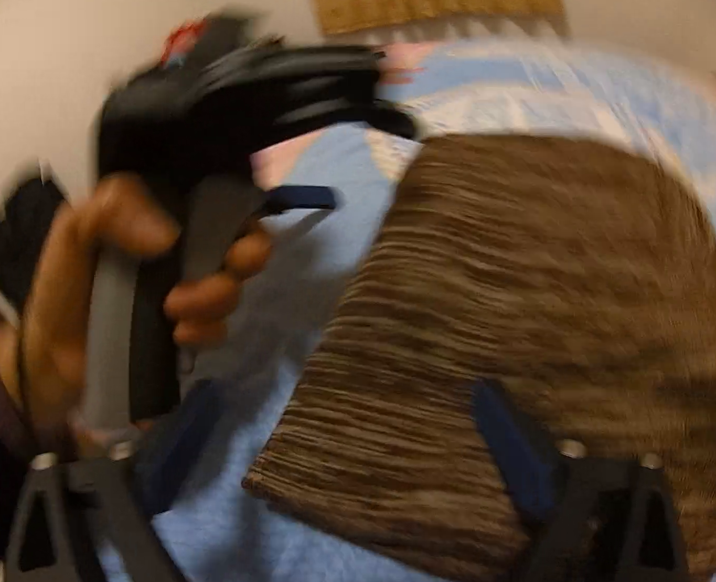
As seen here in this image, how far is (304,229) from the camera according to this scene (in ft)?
0.67

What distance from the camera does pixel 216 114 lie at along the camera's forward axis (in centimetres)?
7.7

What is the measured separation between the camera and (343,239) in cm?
18.9

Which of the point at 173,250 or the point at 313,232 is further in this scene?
the point at 313,232

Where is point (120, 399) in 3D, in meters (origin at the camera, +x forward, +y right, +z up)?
(0.072, -0.070, -0.032)

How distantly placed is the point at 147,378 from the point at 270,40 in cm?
218.4

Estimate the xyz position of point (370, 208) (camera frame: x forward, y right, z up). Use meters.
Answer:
(0.204, 0.008, 0.054)

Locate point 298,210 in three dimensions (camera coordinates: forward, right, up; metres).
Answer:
(0.206, -0.039, 0.054)

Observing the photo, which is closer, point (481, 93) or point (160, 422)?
point (160, 422)

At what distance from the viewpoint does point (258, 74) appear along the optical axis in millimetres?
73

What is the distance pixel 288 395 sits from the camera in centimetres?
12.8

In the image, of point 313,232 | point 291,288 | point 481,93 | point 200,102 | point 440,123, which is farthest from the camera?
point 481,93

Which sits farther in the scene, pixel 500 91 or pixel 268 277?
pixel 500 91

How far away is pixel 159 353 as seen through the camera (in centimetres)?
8.4

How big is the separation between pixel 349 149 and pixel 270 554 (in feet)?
0.98

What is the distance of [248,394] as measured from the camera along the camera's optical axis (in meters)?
0.13

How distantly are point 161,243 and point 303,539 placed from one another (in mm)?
107

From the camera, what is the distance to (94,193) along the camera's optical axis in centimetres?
7.0

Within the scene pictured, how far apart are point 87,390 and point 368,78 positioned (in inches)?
5.20

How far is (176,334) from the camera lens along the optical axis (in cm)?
8.9

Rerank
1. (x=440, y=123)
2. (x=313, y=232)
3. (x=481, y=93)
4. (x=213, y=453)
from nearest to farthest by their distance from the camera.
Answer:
1. (x=213, y=453)
2. (x=313, y=232)
3. (x=440, y=123)
4. (x=481, y=93)

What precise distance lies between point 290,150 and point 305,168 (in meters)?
0.07

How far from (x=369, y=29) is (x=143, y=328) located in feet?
6.74
